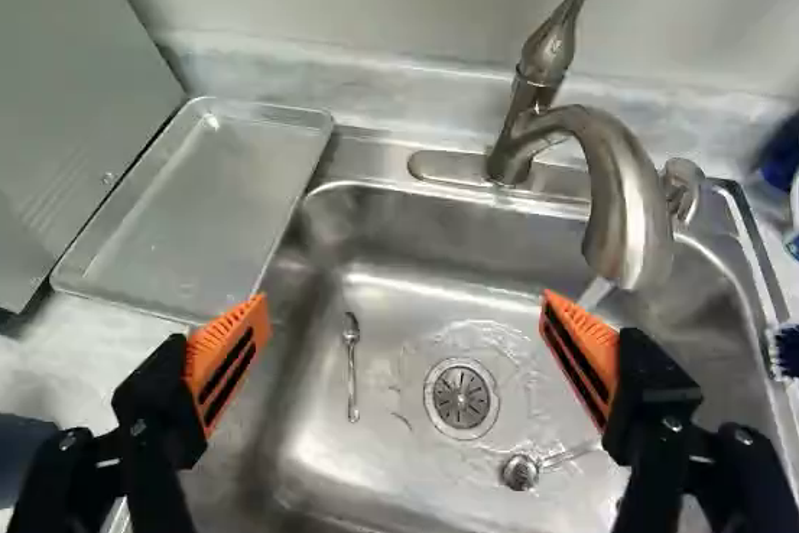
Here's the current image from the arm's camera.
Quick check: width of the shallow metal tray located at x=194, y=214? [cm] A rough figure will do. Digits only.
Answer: 32
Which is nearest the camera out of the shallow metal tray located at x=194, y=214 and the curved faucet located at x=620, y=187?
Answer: curved faucet
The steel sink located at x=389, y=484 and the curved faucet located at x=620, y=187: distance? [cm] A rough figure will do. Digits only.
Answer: 48
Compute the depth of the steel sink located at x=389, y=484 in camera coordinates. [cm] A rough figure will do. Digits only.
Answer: 47
